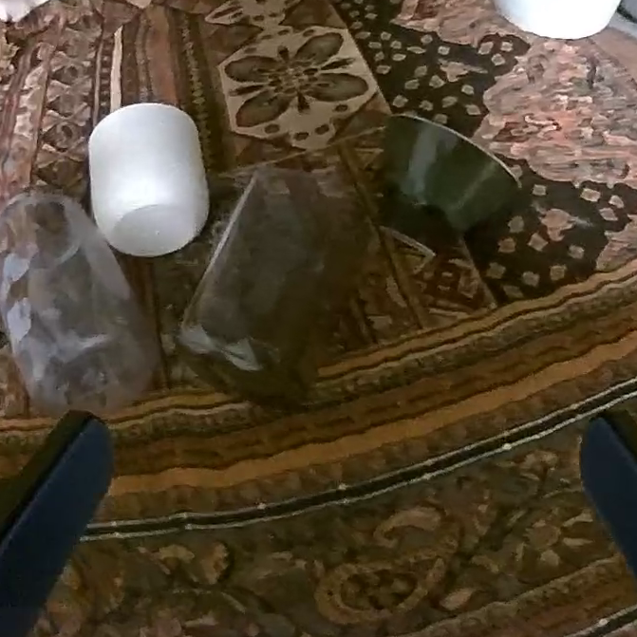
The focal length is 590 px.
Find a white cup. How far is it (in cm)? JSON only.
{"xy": [148, 185], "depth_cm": 29.0}
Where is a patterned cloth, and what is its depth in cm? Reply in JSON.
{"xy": [365, 609], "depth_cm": 21.5}
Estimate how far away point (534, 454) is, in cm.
24.7
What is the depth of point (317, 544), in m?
0.233
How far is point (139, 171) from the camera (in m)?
0.291
